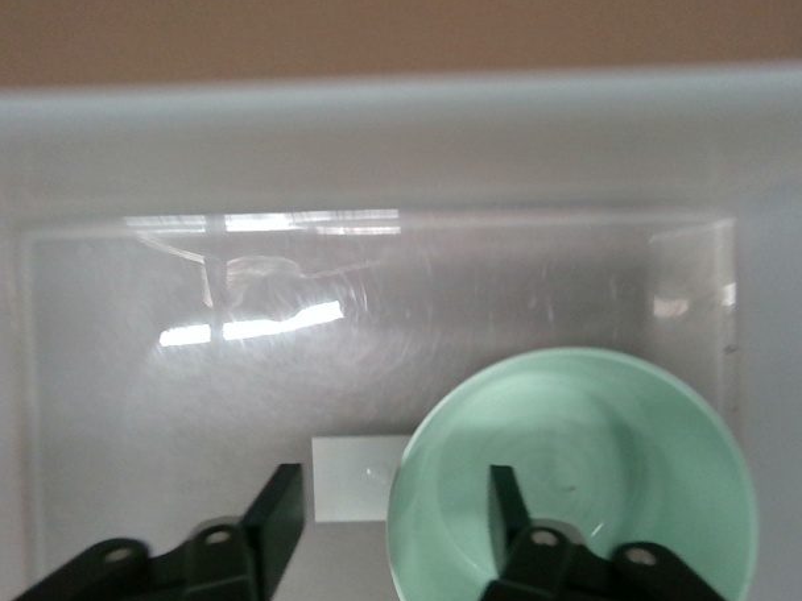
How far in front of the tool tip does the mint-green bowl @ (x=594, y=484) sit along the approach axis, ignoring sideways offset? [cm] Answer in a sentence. It's 4.5 cm.
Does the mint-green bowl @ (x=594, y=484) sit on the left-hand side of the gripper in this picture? Nope
